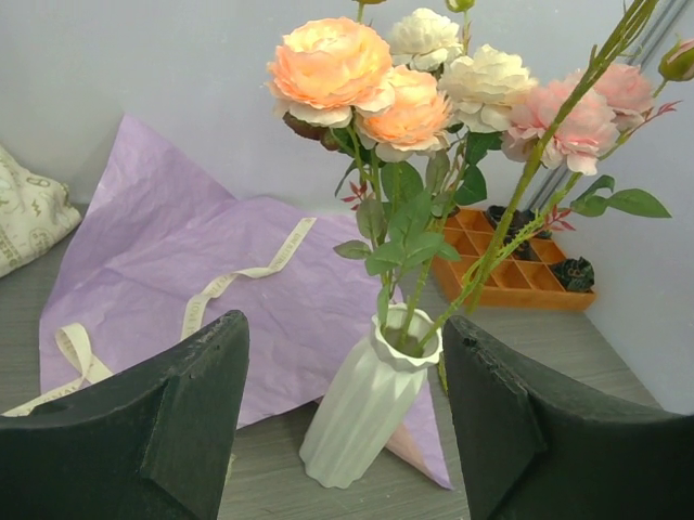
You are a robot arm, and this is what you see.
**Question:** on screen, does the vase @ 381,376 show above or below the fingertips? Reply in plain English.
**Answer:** The vase @ 381,376 appears below the fingertips in the photo.

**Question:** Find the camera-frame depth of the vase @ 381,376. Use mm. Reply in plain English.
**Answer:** That's 416 mm.

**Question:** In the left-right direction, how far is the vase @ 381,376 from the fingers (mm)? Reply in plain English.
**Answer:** 29 mm right, more or less.

